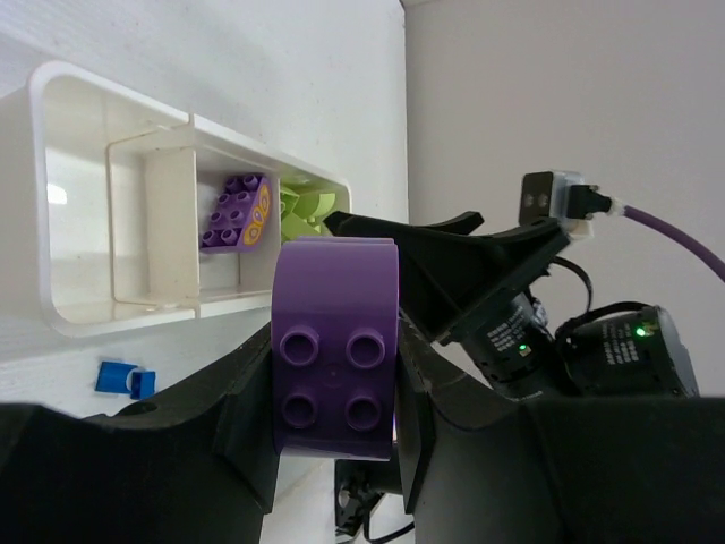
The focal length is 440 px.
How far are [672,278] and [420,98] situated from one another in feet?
1.77

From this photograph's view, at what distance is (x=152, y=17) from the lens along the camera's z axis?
0.27 metres

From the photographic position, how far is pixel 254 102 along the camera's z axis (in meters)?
0.36

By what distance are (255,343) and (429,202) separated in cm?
75.9

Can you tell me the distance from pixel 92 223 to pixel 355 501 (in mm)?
431

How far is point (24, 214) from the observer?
0.500 feet

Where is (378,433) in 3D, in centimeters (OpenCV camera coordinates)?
(0.4, 4.1, 11.6)

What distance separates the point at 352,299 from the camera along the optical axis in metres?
0.11

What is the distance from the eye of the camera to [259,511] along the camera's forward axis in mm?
99

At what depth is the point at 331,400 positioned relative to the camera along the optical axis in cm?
11.4

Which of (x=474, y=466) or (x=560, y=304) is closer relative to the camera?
(x=474, y=466)

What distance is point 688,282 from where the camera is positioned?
697 mm

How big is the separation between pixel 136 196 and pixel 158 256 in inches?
1.41

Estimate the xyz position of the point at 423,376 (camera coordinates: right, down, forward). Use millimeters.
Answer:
(12, 21, 93)

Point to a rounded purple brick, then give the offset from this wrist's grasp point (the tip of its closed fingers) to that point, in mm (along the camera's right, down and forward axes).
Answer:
[334, 346], offset (-2, 1, -37)

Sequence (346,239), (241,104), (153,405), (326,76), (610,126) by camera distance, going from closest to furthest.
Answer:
1. (153,405)
2. (346,239)
3. (241,104)
4. (326,76)
5. (610,126)

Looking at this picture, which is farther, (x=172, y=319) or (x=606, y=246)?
(x=606, y=246)

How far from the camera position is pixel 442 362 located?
103 mm
